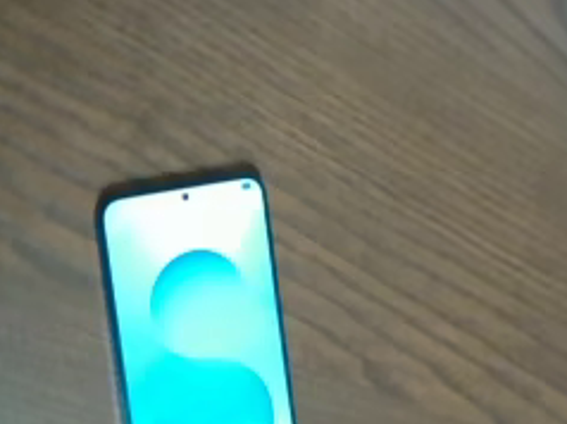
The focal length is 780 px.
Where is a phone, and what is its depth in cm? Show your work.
Pixel: (184, 234)
Opposite edges: (117, 379), (287, 357)
Apparent size = sqrt((287 - 117)^2 + (379 - 357)^2) = 171 px
Physical size ≈ 7.6 cm
Depth = focal length * physical size / apparent size = 780 * 7.6 / 171 = 34.7 cm
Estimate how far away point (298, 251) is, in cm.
35.7
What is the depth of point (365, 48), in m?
0.38
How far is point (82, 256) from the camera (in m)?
0.31
